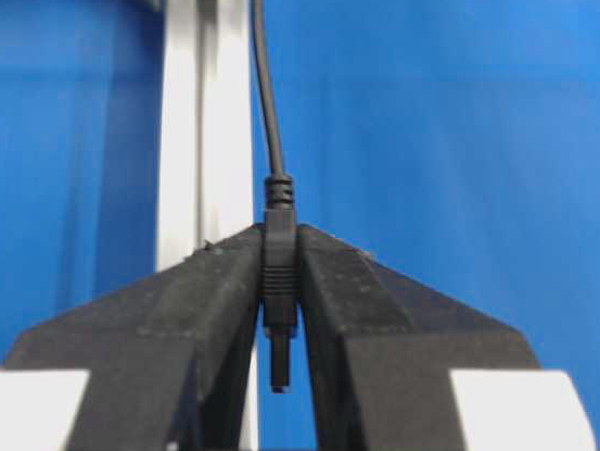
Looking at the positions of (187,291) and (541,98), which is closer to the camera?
(187,291)

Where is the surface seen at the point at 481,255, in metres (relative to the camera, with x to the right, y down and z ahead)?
(0.064, 0.011, 0.249)

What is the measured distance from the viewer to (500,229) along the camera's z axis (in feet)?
0.83

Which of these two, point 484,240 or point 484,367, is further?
point 484,240

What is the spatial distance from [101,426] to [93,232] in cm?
18.0

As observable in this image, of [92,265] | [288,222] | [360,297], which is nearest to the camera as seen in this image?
[360,297]

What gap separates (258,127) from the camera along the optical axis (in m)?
0.26

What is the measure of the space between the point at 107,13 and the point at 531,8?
18.4cm

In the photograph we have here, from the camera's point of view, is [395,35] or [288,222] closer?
[288,222]

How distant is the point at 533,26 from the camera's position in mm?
304

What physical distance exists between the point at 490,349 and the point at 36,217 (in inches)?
7.73

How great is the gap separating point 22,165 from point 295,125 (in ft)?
0.33

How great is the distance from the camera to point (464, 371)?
0.226 ft

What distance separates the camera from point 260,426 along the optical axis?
0.701ft

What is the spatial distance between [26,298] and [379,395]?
7.15 inches

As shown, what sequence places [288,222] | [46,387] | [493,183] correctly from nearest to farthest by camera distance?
[46,387]
[288,222]
[493,183]

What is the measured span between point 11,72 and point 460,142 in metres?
0.17

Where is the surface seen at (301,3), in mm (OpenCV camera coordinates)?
(0, -94, 293)

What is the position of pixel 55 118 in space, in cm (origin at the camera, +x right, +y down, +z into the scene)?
(-9.1, -4.0, 25.3)

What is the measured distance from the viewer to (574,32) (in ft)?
1.00

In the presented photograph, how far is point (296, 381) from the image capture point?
221 millimetres

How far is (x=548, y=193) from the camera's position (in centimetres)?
26.4

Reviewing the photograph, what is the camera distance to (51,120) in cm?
25.2
